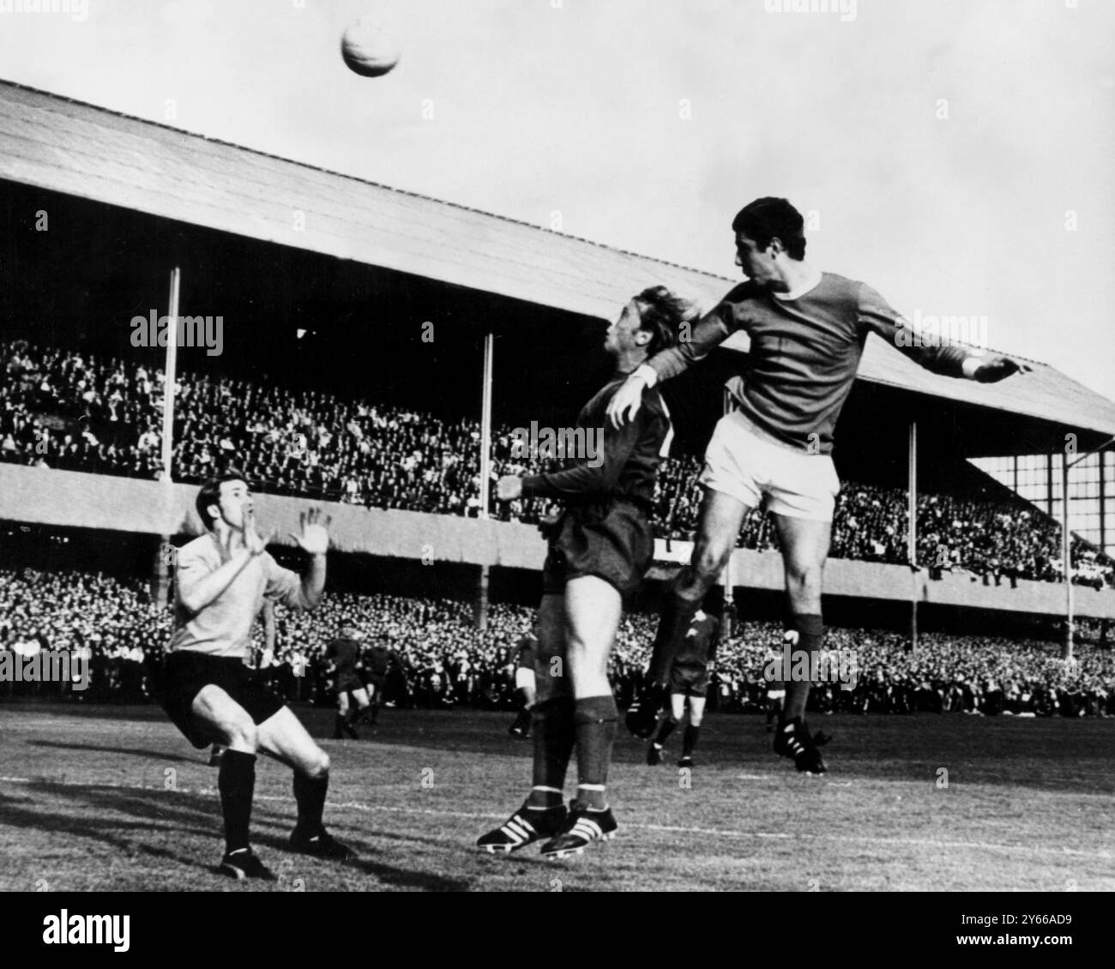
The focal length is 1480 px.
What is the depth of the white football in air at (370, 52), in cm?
708.2
